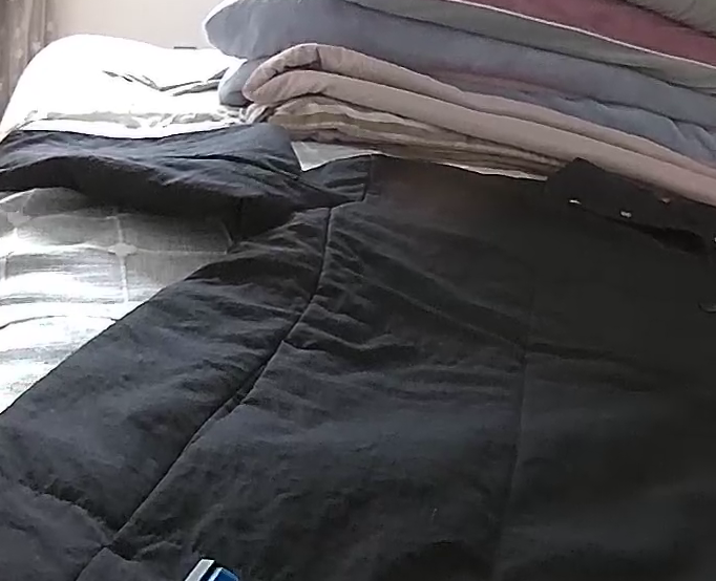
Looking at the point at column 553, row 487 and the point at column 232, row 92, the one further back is the point at column 232, row 92.
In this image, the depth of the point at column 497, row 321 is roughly three hundred seventy-seven millimetres.
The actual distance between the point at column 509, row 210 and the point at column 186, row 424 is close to three hundred seventy millimetres.
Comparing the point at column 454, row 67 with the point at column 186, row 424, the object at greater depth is the point at column 454, row 67.
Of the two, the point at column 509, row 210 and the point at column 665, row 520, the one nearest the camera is the point at column 665, row 520.
